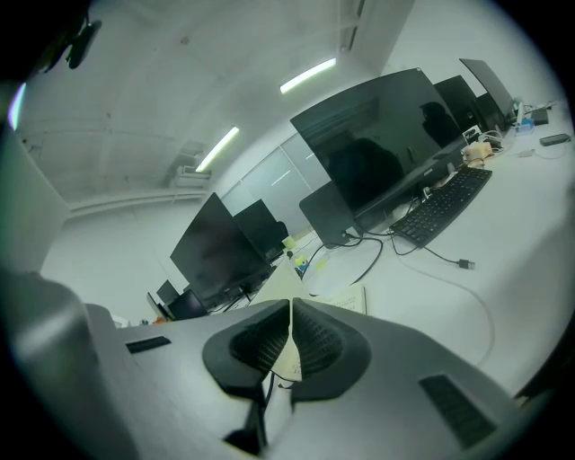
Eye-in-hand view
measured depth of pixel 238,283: 0.60 m
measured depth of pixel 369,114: 0.31 m
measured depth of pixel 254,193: 3.40 m
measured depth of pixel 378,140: 0.33 m
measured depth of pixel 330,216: 0.54 m
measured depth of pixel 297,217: 3.29 m
